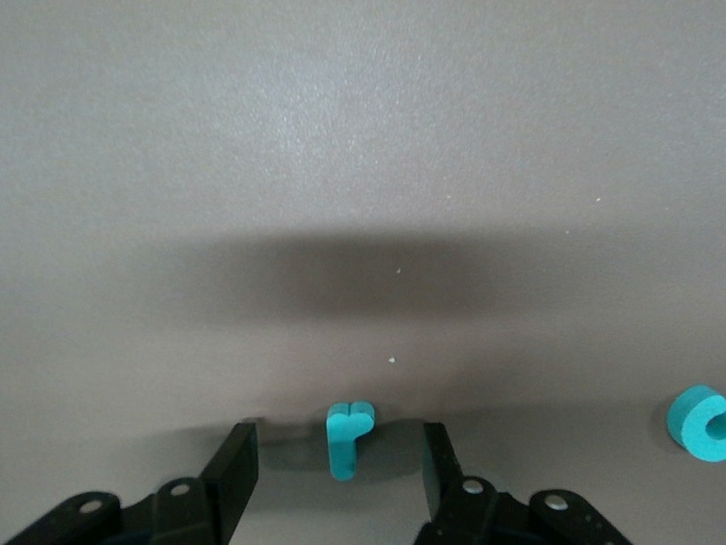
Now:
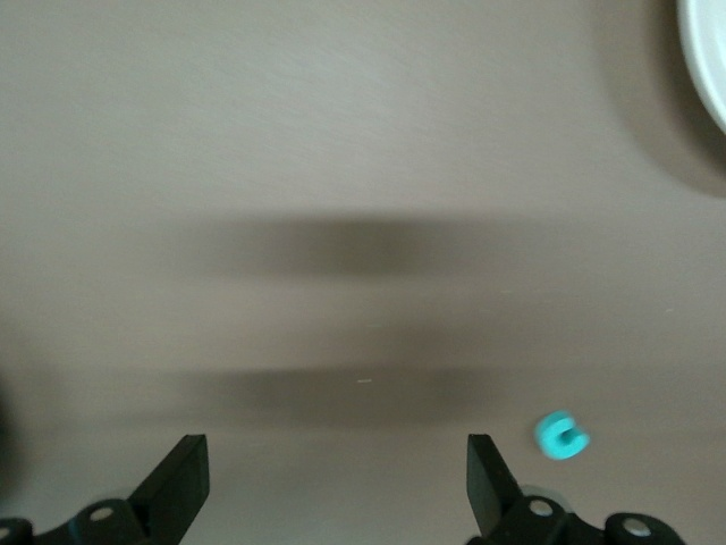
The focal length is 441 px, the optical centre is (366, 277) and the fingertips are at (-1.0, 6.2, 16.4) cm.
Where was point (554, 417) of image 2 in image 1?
[691, 398]
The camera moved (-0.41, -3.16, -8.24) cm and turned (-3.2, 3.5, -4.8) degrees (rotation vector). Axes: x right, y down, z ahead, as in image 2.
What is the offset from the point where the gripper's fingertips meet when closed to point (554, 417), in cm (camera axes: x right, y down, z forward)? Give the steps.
Same point in image 1: (691, 398)
Lens distortion: small
Without the rotation = (691, 398) rotated by (3.2, -3.5, 4.8) degrees = (637, 392)
Shift in x = 637 − 554 = 83 px
Pixels from centre = 637 − 366 = 271 px
Depth = (focal length × move right − pixels from centre × move ahead) / shift = (441 × (-0.41) − 271 × (-8.24)) / 83 = (-180.81 − (-2233.04)) / 83 = 2052.23 / 83 = 24.7 cm
Right of the camera = (x − centre x) × depth / focal length = (554 − 366) × 24.7 / 441 = 10.5 cm
Down from the camera = (y − centre y) × depth / focal length = (417 − 277) × 24.7 / 441 = 7.8 cm
Offset = (right, down, depth) − fingertips = (10.5, 7.8, 24.7) − (-1.0, 6.2, 16.4) = (11.5, 1.6, 8.3) cm
Is that point where the fingertips would close? no
